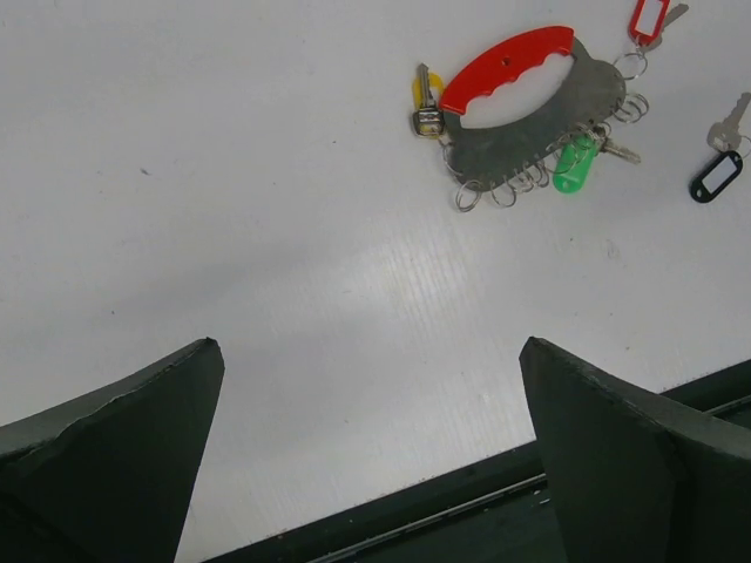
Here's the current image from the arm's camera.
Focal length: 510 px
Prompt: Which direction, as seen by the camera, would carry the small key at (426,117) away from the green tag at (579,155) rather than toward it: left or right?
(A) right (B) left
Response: (B)

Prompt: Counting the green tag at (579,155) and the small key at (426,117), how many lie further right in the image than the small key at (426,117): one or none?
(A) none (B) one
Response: (B)

